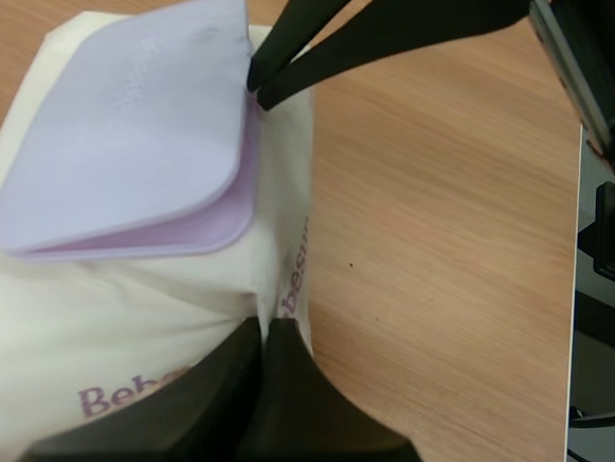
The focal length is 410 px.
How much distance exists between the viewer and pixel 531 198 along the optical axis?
264 mm

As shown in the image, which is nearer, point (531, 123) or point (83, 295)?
point (83, 295)

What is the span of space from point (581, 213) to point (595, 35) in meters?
0.22

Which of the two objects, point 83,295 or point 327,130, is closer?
point 83,295

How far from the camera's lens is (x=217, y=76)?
12.0 centimetres

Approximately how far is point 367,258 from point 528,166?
148 millimetres

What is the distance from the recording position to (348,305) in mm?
202

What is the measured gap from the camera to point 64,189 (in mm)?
103

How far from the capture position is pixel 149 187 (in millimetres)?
99

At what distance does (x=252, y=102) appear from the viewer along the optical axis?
130 mm

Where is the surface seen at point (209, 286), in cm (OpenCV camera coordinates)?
(-2.5, 1.4, 10.6)

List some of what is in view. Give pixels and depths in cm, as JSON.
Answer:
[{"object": "lid", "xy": [128, 134], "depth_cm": 11.0}]

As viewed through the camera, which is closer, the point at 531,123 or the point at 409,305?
the point at 409,305

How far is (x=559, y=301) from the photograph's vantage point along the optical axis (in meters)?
0.23

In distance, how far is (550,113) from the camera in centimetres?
31.6

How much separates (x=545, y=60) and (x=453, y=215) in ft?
0.72

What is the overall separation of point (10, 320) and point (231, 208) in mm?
64

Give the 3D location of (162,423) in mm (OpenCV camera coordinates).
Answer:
(-22, 29, 62)
